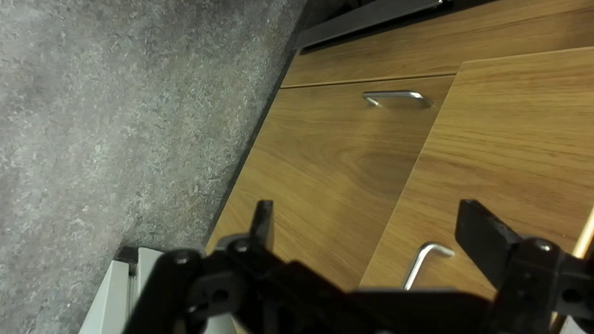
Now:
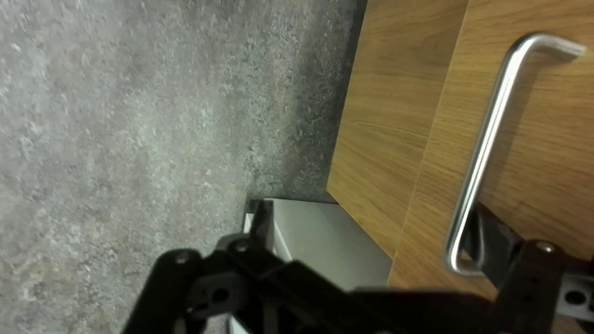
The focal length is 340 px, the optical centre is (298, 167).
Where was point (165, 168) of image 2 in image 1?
[35, 195]
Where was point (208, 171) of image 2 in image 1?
[84, 208]
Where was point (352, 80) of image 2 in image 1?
[251, 154]
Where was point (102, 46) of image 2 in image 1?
[3, 58]
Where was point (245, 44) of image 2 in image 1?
[160, 96]
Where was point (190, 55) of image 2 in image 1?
[100, 92]
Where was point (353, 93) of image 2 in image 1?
[249, 165]
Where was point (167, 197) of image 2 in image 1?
[27, 227]
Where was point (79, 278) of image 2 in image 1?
out of view
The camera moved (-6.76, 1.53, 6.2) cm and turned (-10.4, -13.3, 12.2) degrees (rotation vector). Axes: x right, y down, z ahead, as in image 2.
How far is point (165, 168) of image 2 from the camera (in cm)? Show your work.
In image 1: (35, 195)
Lens distortion: small
Corrected for the turn = (35, 195) rotated by (10.4, 13.3, -12.2) degrees = (149, 173)
Disparity in x = 149 - 165 = -16 px
Pixels from centre = 149 - 298 = -149 px
Depth = (focal length * move right - pixels from centre * move ahead) / disparity = (340 * (-6.76) - (-149) * 6.2) / (-16) = (-2298.4 - (-923.8)) / (-16) = -1374.6 / (-16) = 85.9 cm
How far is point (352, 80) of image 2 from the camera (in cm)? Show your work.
In image 1: (251, 154)
Lens distortion: small
Corrected for the turn = (251, 154) rotated by (10.4, 13.3, -12.2) degrees = (321, 94)
Disparity in x = 321 - 352 = -31 px
Pixels from centre = 321 - 298 = 23 px
Depth = (focal length * move right - pixels from centre * move ahead) / disparity = (340 * (-6.76) - 23 * 6.2) / (-31) = (-2298.4 - 142.6) / (-31) = -2441 / (-31) = 78.7 cm
